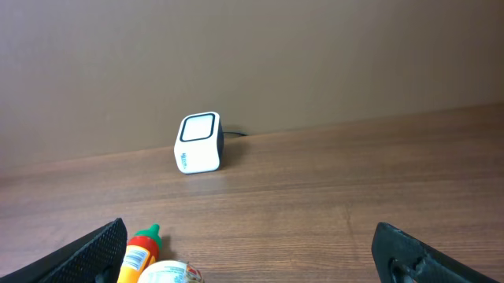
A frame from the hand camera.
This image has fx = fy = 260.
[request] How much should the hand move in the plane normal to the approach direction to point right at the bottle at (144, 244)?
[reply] 129 millimetres left; 173 millimetres down
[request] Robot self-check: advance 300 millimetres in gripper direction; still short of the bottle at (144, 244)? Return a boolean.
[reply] False
